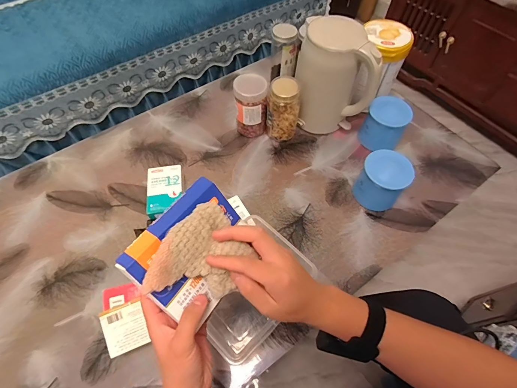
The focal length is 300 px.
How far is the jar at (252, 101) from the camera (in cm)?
75.3
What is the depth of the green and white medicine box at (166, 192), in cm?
67.9
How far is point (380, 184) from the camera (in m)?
0.619
